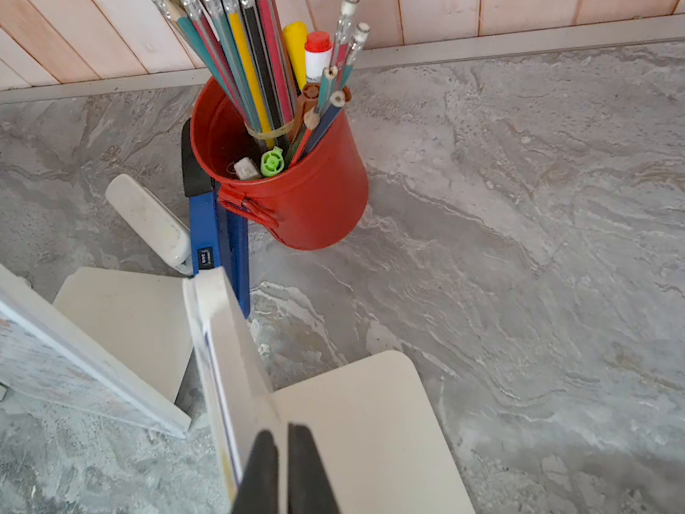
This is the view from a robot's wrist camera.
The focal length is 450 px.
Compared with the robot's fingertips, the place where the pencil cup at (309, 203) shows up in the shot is higher.
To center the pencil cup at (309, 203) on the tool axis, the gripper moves 0.012 m to the right and 0.041 m down.
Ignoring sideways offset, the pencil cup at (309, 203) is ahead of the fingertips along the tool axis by 0.191 m.
